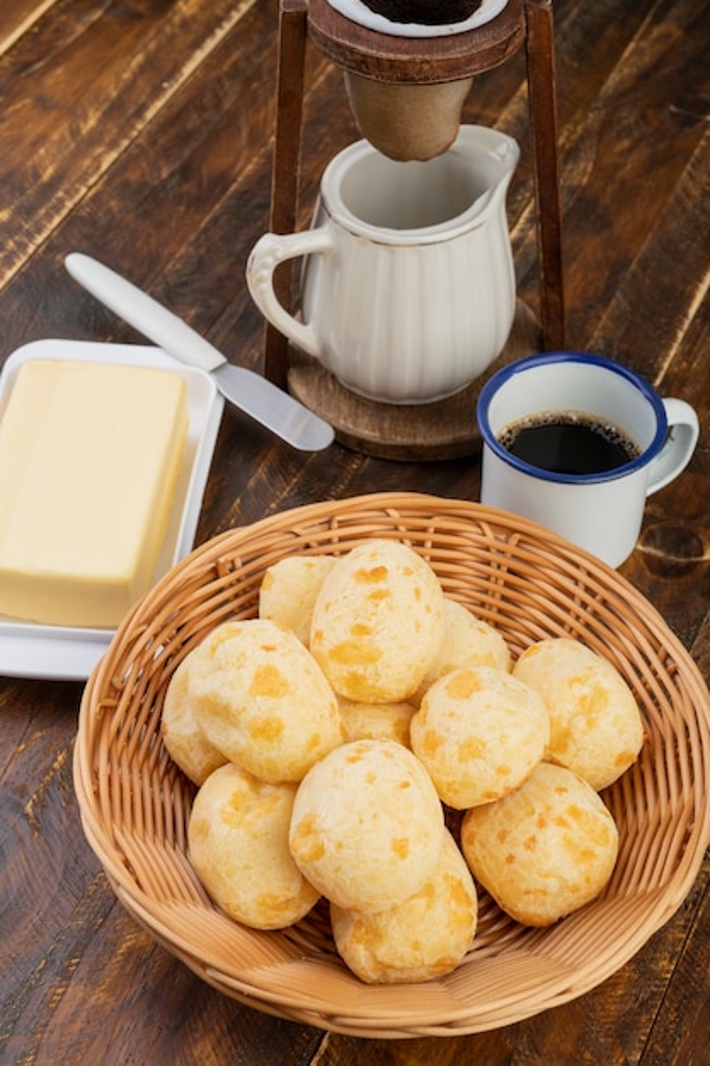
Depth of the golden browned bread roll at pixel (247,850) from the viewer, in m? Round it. 0.75 m.
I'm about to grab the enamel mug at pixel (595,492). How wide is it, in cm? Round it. 9 cm.
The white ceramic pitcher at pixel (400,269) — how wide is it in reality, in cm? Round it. 13 cm.
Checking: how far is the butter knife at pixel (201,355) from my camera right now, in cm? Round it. 97 cm.
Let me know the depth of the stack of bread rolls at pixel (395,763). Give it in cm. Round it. 74 cm.
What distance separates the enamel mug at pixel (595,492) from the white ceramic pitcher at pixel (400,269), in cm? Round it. 14 cm.
